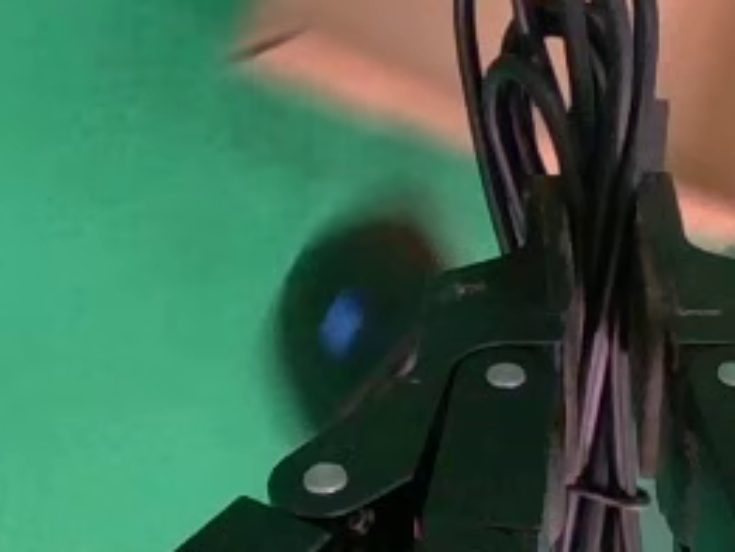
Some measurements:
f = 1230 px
Input: What is the depth value of the surface at (187, 404)?
[a] 44 millimetres
[b] 397 millimetres
[c] 91 millimetres
[d] 190 millimetres
Output: b
Input: How far away does the surface at (257, 226) sit from the point where this was shot?
[a] 395 millimetres
[b] 222 millimetres
[c] 704 millimetres
[d] 124 millimetres
Output: a
Input: Find the distance between the surface at (23, 69) and the surface at (102, 339).
[a] 83 millimetres
[b] 175 millimetres
Output: a
Input: Okay, the surface at (114, 60) versus the surface at (544, 305): which one's closer to the camera?
[a] the surface at (544, 305)
[b] the surface at (114, 60)
Output: a
Input: I'd like to know the distance between the surface at (187, 404) and the surface at (257, 226).
[a] 59 millimetres
[b] 31 millimetres
Output: a
